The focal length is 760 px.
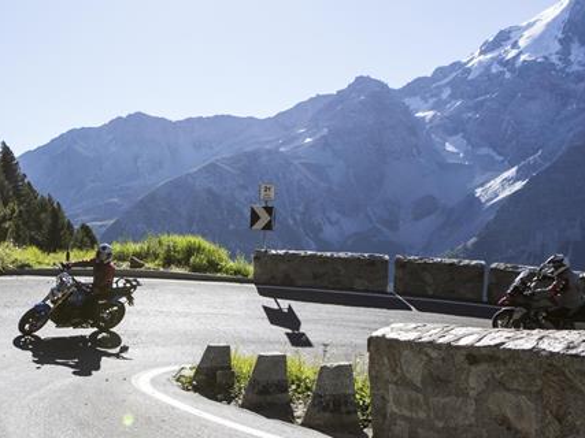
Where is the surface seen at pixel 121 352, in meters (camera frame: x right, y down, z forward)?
(-2.40, 1.87, 10.54)

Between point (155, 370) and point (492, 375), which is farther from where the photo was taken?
point (155, 370)

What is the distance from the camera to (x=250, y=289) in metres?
18.1

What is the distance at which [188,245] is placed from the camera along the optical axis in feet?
73.1

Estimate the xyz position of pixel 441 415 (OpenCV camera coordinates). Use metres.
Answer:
(1.09, 1.44, 5.68)

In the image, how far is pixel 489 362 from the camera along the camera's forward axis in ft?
17.4

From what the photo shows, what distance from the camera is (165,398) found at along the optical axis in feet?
24.7

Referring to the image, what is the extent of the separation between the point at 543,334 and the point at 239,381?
4.04 metres

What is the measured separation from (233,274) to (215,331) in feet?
28.4

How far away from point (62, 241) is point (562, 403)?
221 ft

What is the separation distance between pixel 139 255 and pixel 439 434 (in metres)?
17.8

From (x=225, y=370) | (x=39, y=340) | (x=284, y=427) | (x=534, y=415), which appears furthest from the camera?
(x=39, y=340)

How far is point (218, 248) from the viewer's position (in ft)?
73.5

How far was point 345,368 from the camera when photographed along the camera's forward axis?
696 cm

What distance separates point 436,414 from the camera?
572cm

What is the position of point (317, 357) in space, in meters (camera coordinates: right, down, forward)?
(0.33, 1.90, 10.44)

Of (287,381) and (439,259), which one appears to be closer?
(287,381)

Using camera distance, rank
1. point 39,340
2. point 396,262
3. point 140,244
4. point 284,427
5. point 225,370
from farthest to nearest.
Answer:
point 140,244
point 396,262
point 39,340
point 225,370
point 284,427

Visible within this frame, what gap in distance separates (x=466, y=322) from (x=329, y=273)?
542 centimetres

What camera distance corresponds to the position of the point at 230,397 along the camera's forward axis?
7.93 metres

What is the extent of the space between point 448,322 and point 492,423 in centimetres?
930

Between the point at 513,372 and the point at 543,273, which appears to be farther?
the point at 543,273

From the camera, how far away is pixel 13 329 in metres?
11.6
